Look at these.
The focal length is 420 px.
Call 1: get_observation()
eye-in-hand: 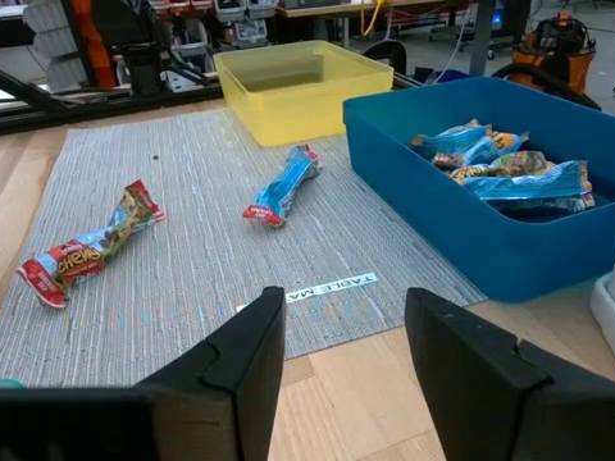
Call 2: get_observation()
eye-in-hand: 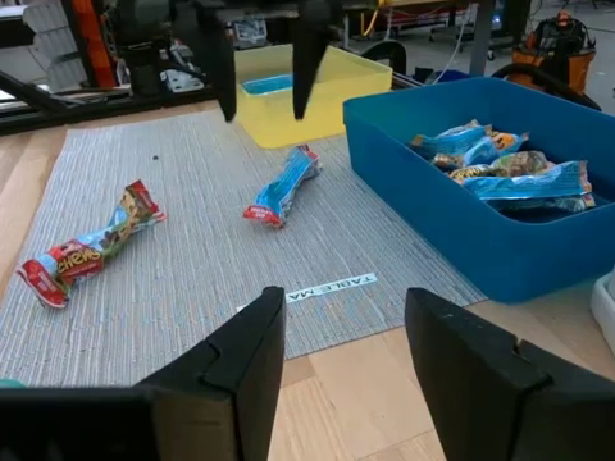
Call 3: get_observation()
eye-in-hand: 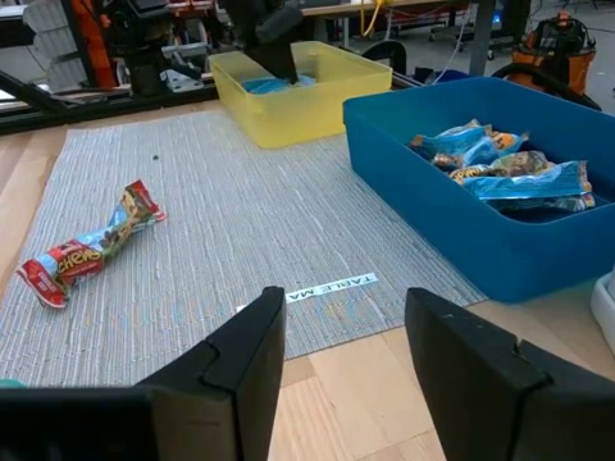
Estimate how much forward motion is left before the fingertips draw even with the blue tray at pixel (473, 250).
15.5 centimeters

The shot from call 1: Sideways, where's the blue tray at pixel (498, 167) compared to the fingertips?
Right by 15.7 centimeters

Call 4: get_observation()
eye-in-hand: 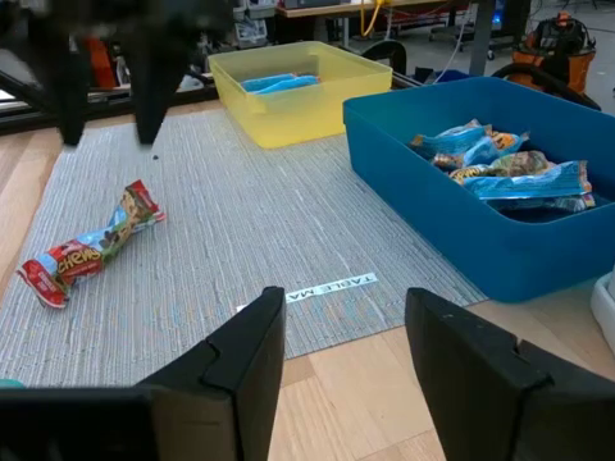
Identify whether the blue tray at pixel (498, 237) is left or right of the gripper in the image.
Right

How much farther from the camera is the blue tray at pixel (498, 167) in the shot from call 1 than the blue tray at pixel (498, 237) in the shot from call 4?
12.2 centimeters

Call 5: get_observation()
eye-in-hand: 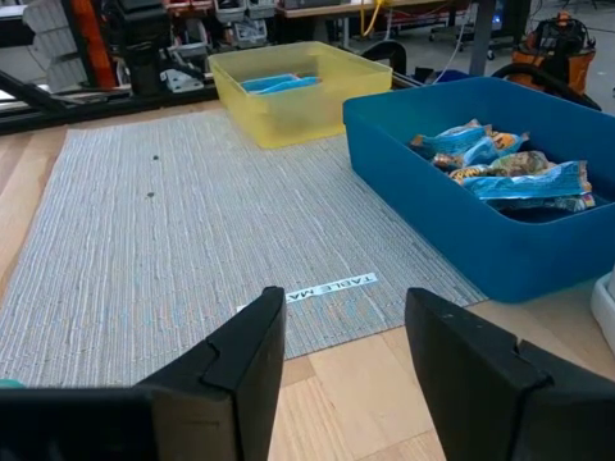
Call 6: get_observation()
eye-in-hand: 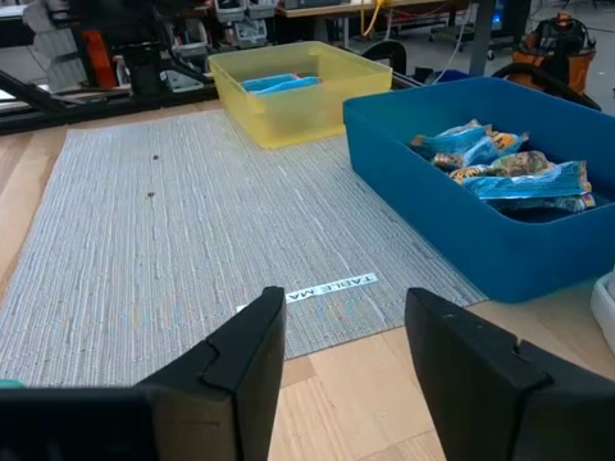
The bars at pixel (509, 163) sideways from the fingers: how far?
Right by 17.0 centimeters

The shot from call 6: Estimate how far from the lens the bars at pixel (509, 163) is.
37.2 centimeters

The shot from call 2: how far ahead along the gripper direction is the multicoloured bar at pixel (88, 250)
18.7 centimeters

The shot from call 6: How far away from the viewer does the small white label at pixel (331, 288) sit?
28.8 centimeters

